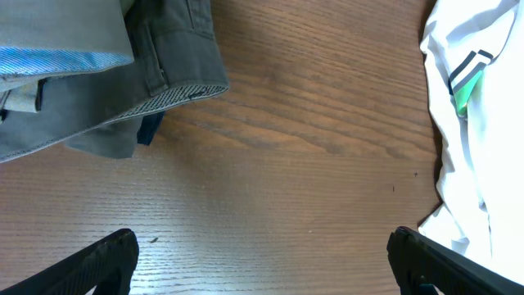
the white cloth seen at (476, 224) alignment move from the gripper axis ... Right 269 mm; down 162 mm.
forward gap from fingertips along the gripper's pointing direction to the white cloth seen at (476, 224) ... 186 mm.
